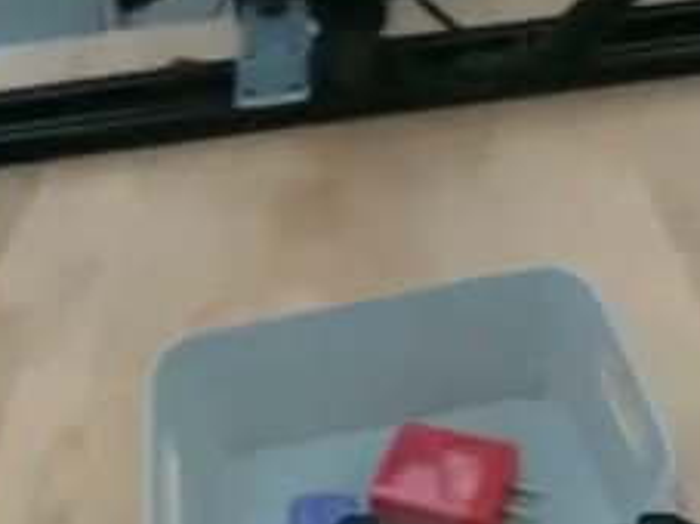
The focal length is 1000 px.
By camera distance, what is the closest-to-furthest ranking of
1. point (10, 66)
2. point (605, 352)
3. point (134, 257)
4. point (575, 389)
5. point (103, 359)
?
1. point (605, 352)
2. point (575, 389)
3. point (103, 359)
4. point (134, 257)
5. point (10, 66)

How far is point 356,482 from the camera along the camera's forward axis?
1.515 feet

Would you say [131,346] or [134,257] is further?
[134,257]

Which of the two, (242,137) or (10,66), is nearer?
(242,137)

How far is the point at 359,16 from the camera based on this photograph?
0.694 meters

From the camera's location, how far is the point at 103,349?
560 millimetres

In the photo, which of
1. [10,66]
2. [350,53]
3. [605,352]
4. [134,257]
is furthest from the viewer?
[10,66]

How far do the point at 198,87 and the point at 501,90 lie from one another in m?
0.214

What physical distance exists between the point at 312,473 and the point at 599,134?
31.8cm

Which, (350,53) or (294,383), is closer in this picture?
(294,383)

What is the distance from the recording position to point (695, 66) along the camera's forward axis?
0.691m

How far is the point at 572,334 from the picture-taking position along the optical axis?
0.447 metres

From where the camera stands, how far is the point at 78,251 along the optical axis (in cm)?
63.1

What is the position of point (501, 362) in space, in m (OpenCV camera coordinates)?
(0.072, 0.048, 0.470)

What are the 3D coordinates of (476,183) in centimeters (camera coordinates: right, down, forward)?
(8.0, -4.8, 63.1)

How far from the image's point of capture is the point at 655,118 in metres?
0.659

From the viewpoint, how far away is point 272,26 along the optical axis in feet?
2.522

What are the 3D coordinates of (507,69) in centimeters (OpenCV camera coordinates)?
(10.8, -12.9, 69.1)

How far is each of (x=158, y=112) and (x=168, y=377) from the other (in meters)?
0.328

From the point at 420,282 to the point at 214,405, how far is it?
16.0 cm

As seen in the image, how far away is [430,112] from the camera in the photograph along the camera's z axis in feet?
2.300

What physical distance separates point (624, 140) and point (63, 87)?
40.2cm

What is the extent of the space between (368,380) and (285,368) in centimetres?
4.0
